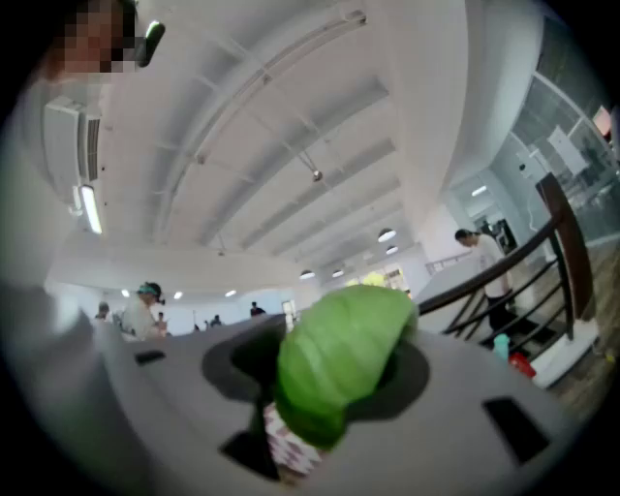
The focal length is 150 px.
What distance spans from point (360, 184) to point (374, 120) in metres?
1.81

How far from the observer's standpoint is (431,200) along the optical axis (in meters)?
2.59

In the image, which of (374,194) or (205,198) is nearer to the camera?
(205,198)

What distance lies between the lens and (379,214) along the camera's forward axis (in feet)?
18.04

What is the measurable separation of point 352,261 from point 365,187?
477.1 cm

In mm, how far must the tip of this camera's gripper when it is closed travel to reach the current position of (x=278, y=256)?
6278

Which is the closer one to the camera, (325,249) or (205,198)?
(205,198)

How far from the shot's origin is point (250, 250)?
17.309 ft

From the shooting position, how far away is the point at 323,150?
2659mm

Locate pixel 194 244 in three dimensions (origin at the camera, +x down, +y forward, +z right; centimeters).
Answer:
(-0.7, 365.8, -356.2)

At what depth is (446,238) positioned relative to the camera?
2974mm

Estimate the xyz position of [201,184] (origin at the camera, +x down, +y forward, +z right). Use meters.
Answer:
(-1.152, 2.267, -2.145)

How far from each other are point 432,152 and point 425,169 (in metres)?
0.57

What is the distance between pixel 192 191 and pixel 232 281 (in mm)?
3354

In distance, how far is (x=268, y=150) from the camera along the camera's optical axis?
225.6cm

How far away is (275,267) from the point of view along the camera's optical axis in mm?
6223

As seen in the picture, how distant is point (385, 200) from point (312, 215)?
2586mm

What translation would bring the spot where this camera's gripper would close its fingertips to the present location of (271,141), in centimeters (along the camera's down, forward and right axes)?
(-179.5, 201.6, -69.9)

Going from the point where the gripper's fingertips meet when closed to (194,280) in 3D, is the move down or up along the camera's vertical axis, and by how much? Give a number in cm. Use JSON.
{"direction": "down", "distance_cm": 103.6}

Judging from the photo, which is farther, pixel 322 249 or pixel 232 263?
pixel 322 249

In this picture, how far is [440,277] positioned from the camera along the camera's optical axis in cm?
173.5

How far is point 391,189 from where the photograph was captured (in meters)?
4.11

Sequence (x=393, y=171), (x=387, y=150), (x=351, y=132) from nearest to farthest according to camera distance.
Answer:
(x=351, y=132) → (x=387, y=150) → (x=393, y=171)

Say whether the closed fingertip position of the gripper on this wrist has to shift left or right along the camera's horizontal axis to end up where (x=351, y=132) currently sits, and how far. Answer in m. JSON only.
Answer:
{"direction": "right", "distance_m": 0.740}

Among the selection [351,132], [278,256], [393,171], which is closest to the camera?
[351,132]

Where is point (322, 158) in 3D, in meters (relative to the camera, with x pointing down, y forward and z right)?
(-1.839, 2.836, 0.183)

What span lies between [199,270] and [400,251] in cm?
867.7
